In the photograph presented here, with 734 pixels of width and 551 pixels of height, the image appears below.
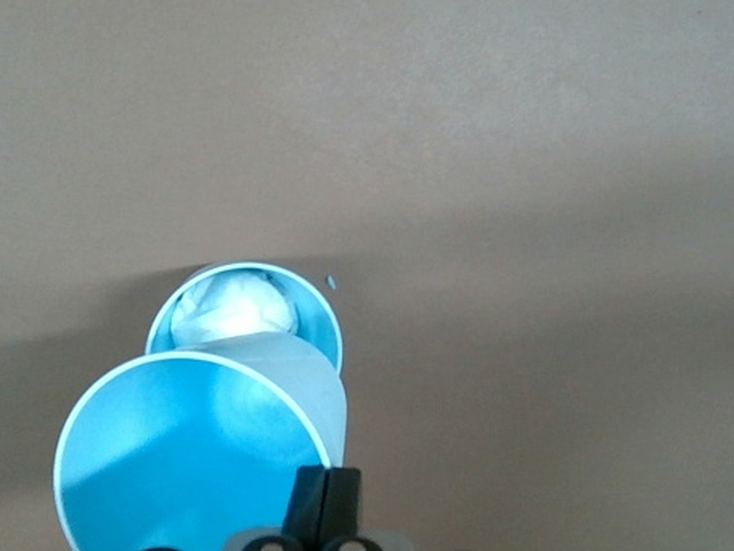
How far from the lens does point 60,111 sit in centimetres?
28.2

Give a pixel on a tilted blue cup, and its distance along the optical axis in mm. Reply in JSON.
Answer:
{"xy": [198, 453], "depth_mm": 213}

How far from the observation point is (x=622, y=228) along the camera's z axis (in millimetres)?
375

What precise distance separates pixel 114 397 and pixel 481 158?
235mm

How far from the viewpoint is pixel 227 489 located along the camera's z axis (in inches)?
8.30

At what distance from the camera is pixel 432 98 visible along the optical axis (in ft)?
1.083

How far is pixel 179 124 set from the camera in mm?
297

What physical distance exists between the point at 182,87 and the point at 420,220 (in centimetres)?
13.7

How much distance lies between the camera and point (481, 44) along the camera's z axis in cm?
33.3

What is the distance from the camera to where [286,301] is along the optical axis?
308 millimetres

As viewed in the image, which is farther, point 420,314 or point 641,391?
point 641,391

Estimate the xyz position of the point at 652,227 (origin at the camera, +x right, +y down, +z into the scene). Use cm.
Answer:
(17.5, -2.9, 38.1)

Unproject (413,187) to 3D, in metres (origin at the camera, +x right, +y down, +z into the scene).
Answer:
(0.025, -0.047, 0.335)

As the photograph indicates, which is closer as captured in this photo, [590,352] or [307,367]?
[307,367]

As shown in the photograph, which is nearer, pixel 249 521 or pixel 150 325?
pixel 249 521

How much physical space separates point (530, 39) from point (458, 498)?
268 millimetres

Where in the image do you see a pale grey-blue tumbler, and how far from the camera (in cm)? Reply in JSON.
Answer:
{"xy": [244, 314], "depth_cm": 29.9}

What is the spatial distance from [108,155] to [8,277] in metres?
0.073

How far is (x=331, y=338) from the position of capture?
1.029 ft
